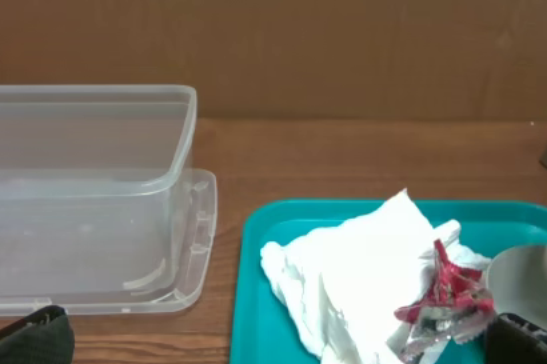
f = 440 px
[INFO] lateral correction for the white napkin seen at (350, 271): 5 cm to the right.
[INFO] sensor-to-white napkin distance: 32 cm.
